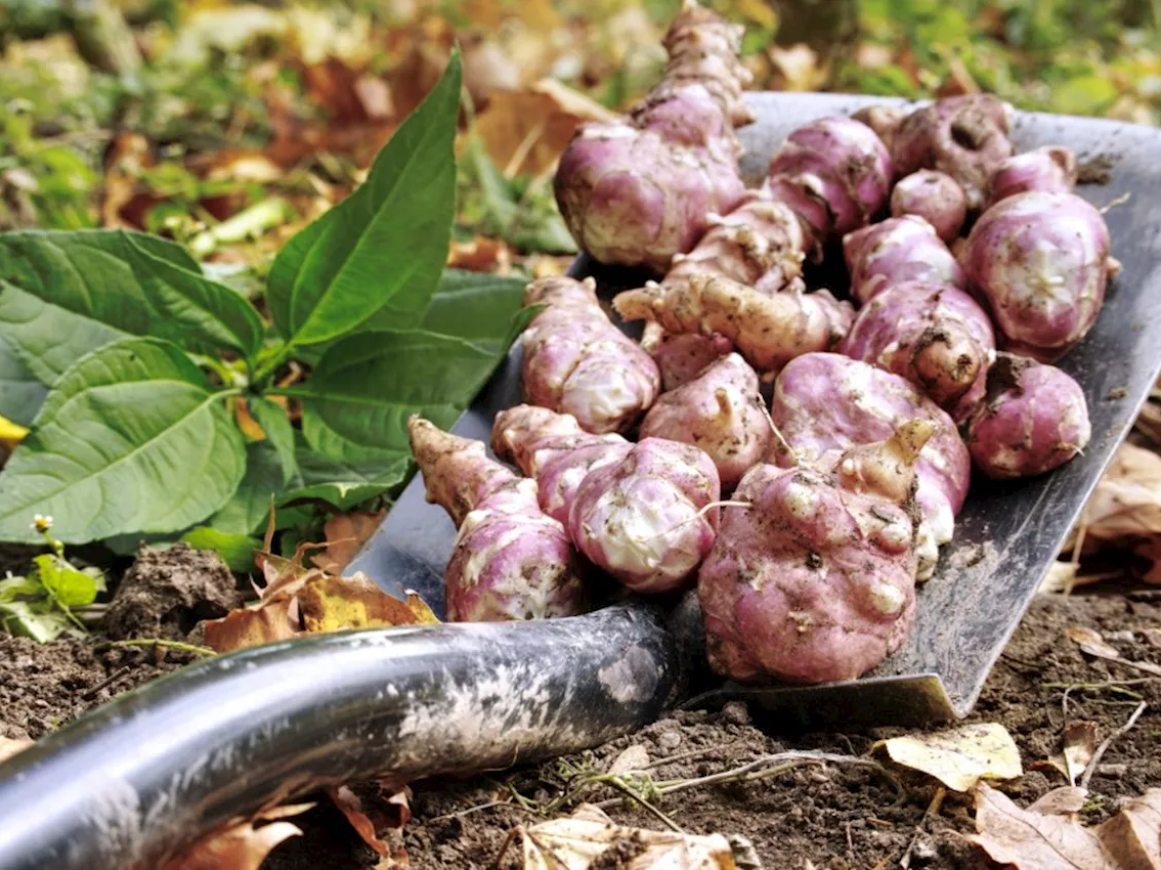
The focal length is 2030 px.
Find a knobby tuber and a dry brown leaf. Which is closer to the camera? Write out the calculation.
Knobby tuber: at (815, 568), depth: about 55.3 cm
Dry brown leaf: at (240, 842), depth: about 46.2 cm
Comparison: 46.2 < 55.3
Closer to the camera: dry brown leaf
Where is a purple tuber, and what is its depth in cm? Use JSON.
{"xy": [496, 535], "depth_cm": 58.7}
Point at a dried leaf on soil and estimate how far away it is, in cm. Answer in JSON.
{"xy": [607, 837], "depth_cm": 50.1}
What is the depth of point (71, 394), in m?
0.670
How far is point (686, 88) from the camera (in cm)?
75.3
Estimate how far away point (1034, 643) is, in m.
0.624
